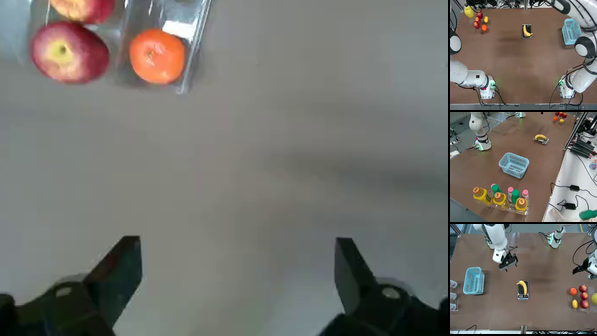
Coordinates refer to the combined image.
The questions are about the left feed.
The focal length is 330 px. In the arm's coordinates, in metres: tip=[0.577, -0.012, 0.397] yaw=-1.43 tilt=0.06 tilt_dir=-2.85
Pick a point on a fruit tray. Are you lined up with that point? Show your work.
Fruit tray: at (183, 27)
Spot straight below the gripper: (253, 120)
Gap right in the picture ≈ -0.108 m
Gap up in the picture ≈ 0.147 m
Picture right, in the arm's axes = (cos(yaw), sin(yaw)) = (cos(-1.43), sin(-1.43)) = (0.140, -0.990)
Picture up, in the arm's axes = (-sin(yaw), cos(yaw)) = (0.990, 0.140)
Move = gap right × picture right + gap up × picture up = -0.108 × (0.140, -0.990) + 0.147 × (0.990, 0.140) = (0.130, 0.128) m
Goal = tip + move = (0.577, -0.012) + (0.130, 0.128) = (0.707, 0.116) m
Length of the move = √(0.130² + 0.128²) = 0.182 m
Lined up (within 0.02 m)? 0.182 ≥ 0.02, so no
